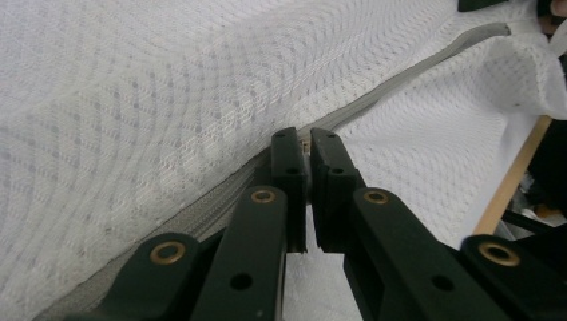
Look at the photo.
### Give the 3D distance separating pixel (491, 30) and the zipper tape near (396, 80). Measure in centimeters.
11.7 cm

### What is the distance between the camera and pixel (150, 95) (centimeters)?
11.7 cm

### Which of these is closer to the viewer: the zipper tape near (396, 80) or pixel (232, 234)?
Pixel (232, 234)

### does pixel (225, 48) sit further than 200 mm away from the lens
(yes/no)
No

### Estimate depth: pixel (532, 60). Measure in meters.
0.199 m

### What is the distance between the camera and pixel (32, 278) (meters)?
0.076 m

